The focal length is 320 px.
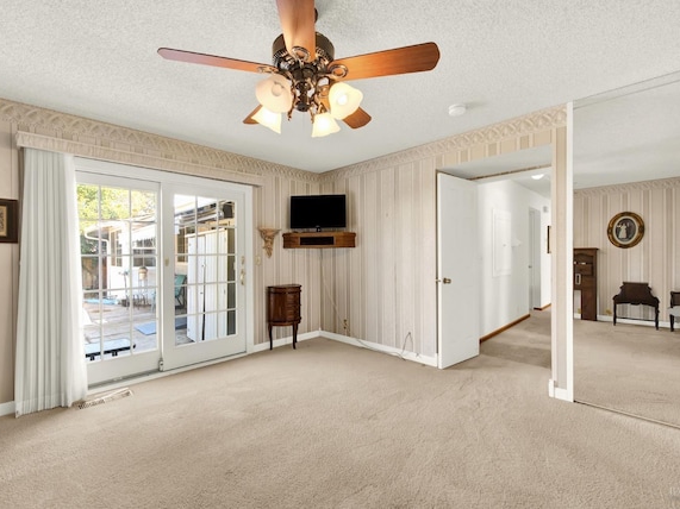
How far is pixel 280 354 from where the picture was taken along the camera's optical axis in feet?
13.3

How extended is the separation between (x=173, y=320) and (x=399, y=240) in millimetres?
2778

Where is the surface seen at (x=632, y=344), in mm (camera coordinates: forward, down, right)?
(3319, 902, 2932)

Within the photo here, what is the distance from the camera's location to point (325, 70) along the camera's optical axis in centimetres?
155

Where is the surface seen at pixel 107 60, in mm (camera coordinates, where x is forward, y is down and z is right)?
(1980, -1229, -1469)

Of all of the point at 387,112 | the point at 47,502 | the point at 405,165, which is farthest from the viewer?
the point at 405,165

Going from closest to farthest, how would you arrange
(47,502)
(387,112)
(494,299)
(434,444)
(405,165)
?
(47,502), (434,444), (387,112), (405,165), (494,299)

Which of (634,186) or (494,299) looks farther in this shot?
(494,299)

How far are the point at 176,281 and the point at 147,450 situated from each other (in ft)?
6.00

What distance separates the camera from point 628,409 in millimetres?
2595

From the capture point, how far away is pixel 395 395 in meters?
2.89

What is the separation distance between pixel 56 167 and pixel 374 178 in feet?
10.9

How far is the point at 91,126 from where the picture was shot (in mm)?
2862

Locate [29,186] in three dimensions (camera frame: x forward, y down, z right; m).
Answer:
(2.52, -0.55, -2.52)

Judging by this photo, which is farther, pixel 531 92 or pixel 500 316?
pixel 500 316

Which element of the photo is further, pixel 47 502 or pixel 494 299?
pixel 494 299

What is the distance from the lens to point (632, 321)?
317cm

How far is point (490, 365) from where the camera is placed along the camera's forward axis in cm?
365

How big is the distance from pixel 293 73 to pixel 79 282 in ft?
8.71

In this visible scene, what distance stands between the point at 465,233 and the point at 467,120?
1.36m

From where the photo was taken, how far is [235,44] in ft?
6.10

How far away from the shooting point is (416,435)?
224cm

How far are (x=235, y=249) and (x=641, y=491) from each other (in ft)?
12.8
